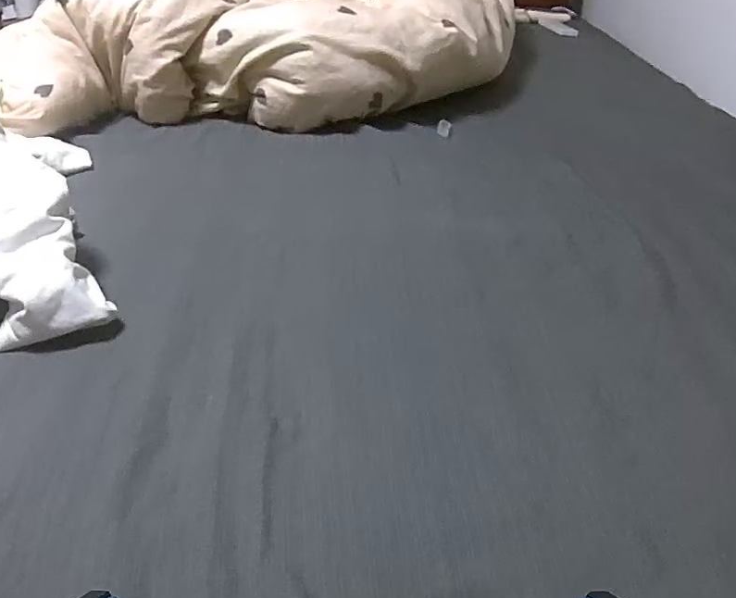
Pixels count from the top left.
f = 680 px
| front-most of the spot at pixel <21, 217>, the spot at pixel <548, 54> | spot at pixel <21, 217> |
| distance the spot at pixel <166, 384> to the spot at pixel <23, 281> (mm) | 128 |
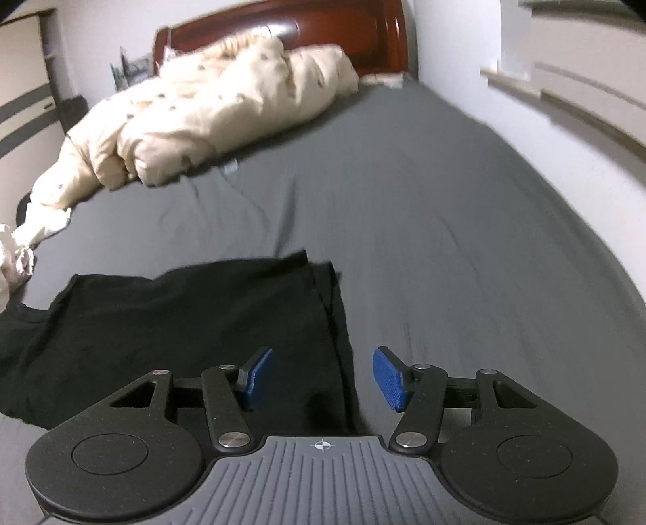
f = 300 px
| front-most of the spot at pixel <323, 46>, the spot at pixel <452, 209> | spot at pixel <452, 209> |
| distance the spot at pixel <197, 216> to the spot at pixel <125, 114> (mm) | 440 |
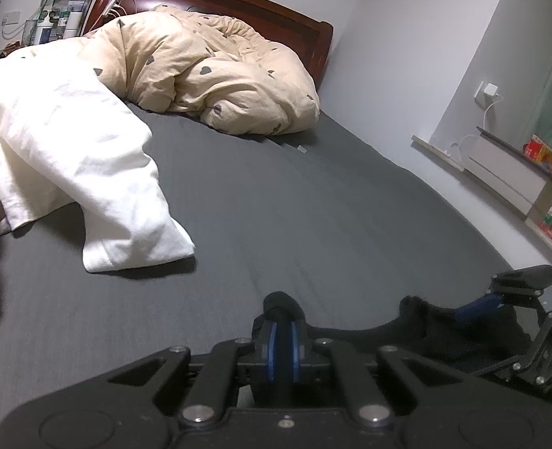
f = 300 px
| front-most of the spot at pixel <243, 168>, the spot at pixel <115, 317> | spot at pixel <115, 317> |
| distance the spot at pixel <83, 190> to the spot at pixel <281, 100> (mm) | 519 |
